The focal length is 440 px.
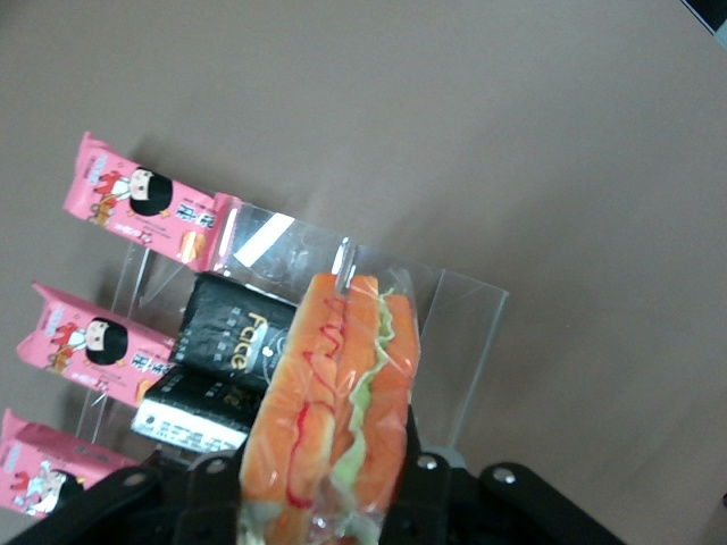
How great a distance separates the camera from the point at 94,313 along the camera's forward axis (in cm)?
29.4

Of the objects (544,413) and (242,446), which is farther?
(544,413)

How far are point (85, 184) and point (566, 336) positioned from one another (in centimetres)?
37.1

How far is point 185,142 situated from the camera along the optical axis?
0.347m

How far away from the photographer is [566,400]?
0.360 metres

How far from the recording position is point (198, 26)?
34.0 cm

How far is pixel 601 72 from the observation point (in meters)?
0.341

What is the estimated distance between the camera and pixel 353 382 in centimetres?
13.0

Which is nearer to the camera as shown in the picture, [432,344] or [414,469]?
[414,469]

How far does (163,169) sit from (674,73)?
412mm

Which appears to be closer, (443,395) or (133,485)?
(133,485)

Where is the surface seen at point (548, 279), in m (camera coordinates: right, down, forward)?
(0.145, 0.005, 0.353)

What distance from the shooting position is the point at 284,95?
1.127ft

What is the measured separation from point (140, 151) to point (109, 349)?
0.522 ft

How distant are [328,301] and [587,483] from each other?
33.4 cm

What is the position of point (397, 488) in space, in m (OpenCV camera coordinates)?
(0.007, 0.052, 0.105)

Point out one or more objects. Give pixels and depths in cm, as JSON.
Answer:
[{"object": "sandwich", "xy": [336, 392], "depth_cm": 12.6}]

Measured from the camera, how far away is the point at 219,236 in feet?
0.957
